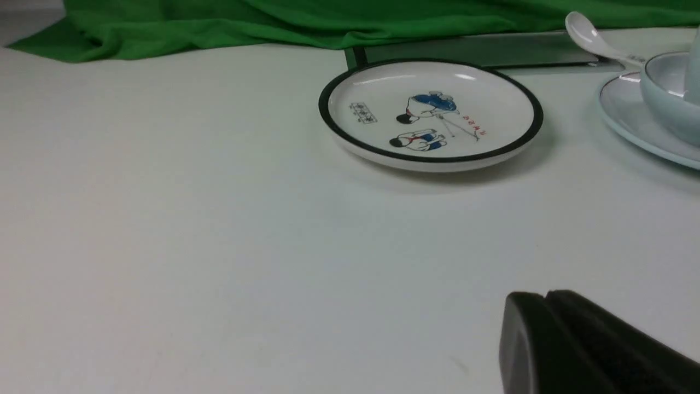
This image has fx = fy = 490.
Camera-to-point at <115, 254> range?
Approximately 30.9 centimetres.
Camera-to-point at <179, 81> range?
Approximately 50.4 centimetres.
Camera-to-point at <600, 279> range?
Approximately 29.6 centimetres.
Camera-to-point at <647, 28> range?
Approximately 62.7 centimetres.
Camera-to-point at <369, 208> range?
Approximately 34.7 centimetres.
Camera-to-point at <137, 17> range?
Approximately 55.8 centimetres.
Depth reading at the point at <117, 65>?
I'd say 53.3 centimetres.
